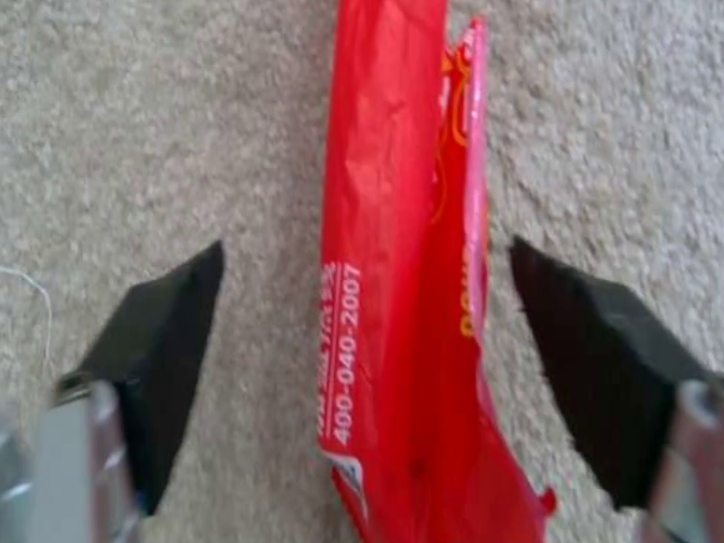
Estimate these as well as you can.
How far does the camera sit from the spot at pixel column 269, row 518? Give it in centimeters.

About 13 centimeters

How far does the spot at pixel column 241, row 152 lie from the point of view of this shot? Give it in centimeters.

About 13 centimeters

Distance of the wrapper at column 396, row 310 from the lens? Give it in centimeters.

About 10 centimeters

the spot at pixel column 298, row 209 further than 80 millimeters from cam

Yes

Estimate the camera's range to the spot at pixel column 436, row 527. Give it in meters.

About 0.10 meters

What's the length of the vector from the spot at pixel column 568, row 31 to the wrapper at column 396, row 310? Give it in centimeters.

About 11 centimeters

